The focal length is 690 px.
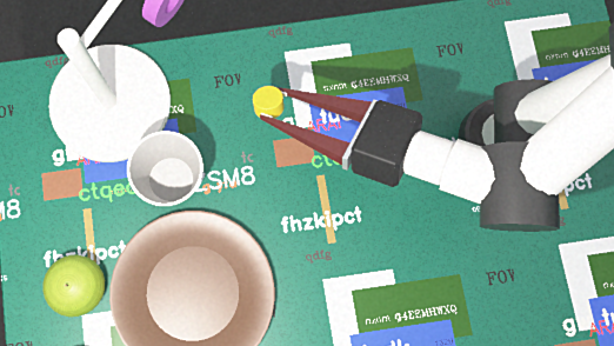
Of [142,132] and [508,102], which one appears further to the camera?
[142,132]

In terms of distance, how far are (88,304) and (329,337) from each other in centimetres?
29.5

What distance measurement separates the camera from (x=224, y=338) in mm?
847

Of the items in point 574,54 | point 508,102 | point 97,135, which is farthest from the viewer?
point 574,54

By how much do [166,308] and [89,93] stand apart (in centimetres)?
29.2

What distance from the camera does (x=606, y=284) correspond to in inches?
36.11

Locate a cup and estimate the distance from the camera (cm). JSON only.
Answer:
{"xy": [165, 168], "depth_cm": 87.5}

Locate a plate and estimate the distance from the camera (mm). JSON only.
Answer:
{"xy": [192, 294], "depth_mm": 854}

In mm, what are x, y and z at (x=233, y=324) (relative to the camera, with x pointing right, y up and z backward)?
(-91, -185, -852)

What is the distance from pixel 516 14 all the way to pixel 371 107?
324 mm

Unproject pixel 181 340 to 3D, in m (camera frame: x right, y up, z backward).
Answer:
(-0.154, -0.205, -0.844)

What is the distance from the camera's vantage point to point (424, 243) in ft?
2.955

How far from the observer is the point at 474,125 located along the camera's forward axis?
2.941 feet

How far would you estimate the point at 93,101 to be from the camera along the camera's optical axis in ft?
2.851

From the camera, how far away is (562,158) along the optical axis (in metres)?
0.663

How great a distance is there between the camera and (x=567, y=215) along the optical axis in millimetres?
926

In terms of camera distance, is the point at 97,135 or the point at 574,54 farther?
the point at 574,54

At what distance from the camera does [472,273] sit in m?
0.901

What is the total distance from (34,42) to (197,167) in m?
1.053
